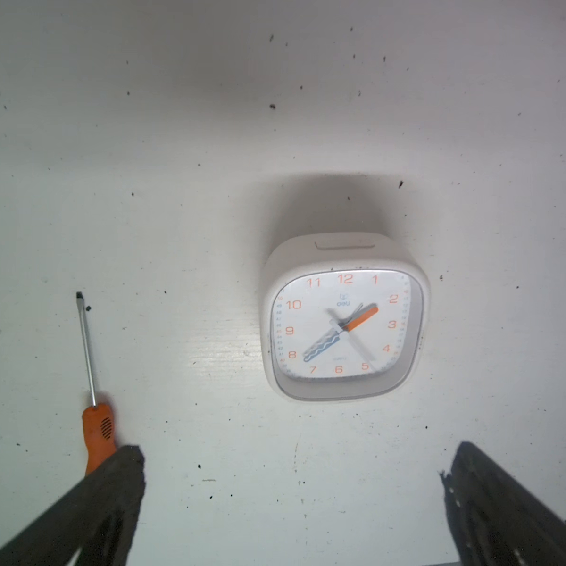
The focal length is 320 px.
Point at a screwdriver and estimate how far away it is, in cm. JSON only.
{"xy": [97, 415], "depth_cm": 20.8}
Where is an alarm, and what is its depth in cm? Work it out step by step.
Location: (345, 286)
Opposite edges: (260, 316), (427, 316)
Size in pixels = 427 - 260 = 167 px
Actual size ≈ 8.9 cm
Depth = focal length * actual size / size in pixels = 320 * 8.9 / 167 = 17.1 cm
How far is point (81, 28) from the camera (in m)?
0.156
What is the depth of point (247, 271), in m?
0.199
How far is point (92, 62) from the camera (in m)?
0.161
